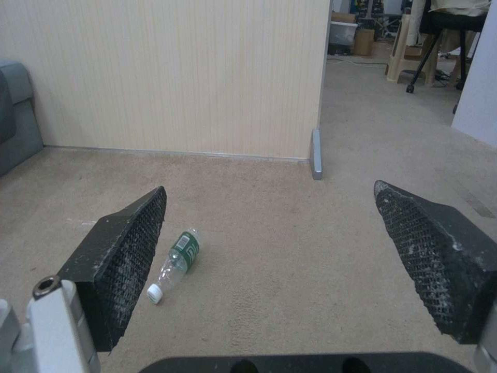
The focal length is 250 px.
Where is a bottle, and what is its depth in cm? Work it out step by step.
Position in the image: (175, 263)
Edges: (165, 261), (185, 274)
Size in the image = sqrt((185 - 165)**2 + (274 - 261)**2) = 24 px
Physical size ~ 5.7 cm
Distance from the camera = focal length * physical size / size in the image = 250 * 5.7 / 24 = 59.4 cm
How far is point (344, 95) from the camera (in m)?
1.863
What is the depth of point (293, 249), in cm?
68.5
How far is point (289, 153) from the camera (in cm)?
108.7
